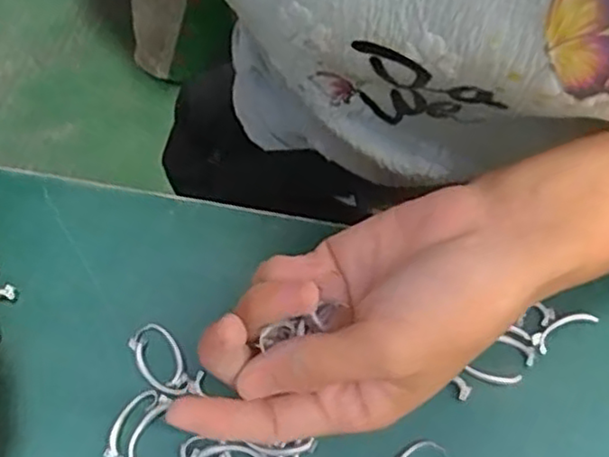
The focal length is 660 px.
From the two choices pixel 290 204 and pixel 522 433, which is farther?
pixel 290 204

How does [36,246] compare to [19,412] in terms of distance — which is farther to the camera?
[36,246]

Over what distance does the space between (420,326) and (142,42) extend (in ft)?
3.63

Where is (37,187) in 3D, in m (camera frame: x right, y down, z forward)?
(-0.125, -0.019, 0.313)

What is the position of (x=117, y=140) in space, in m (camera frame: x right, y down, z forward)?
(-0.314, -0.148, 1.123)

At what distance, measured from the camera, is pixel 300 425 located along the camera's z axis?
0.23 m

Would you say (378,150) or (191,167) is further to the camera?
(191,167)

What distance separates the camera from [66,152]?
3.662 feet

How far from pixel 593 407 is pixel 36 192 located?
10.48 inches

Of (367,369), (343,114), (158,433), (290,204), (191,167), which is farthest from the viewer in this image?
(191,167)

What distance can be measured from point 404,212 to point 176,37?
98.5cm

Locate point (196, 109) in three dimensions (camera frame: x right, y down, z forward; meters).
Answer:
(-0.098, -0.107, 0.603)

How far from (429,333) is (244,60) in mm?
287

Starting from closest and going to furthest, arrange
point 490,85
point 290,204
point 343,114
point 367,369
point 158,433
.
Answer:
point 367,369, point 490,85, point 158,433, point 343,114, point 290,204

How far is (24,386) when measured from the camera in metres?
0.28

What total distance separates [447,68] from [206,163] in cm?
33.6

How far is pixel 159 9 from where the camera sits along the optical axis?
1.14 m

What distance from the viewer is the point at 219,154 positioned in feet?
1.78

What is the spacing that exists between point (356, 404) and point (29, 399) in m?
0.14

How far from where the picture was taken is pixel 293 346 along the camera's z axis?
0.22 metres

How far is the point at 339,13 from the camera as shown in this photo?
0.23 metres

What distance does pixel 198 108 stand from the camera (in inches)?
23.72

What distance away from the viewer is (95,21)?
1.32 m
